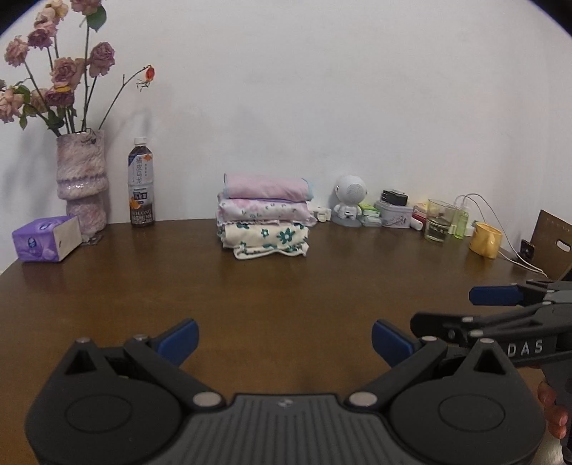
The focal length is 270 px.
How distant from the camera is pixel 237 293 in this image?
366mm

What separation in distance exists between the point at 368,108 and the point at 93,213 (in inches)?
30.14

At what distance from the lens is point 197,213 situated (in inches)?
25.76

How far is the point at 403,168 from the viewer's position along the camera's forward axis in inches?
29.43

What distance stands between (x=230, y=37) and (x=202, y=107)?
20.6 centimetres

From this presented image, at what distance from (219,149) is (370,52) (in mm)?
521

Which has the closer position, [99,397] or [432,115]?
[99,397]

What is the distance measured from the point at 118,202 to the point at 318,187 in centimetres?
53.7

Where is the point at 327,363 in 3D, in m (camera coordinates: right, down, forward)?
(0.043, 0.109, 0.260)

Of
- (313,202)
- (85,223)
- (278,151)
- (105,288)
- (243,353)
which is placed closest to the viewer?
(243,353)

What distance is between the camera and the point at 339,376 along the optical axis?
0.802 feet

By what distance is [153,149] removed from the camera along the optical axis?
0.56 metres

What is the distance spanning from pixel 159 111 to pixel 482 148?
44.87 inches

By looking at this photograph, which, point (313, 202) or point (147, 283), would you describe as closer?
point (147, 283)

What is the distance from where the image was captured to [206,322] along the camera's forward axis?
0.991 feet

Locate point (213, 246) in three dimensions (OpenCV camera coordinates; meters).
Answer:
(-0.140, -0.024, 0.501)

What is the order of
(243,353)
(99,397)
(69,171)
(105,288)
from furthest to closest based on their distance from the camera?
(69,171) > (105,288) > (243,353) > (99,397)

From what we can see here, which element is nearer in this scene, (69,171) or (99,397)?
(99,397)

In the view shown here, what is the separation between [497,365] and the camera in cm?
6.3

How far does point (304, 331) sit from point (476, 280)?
424 mm

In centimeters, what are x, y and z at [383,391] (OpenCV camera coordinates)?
(2.7, 3.6, 6.3)

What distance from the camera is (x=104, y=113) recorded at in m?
0.48

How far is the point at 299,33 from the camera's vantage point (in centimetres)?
50.7
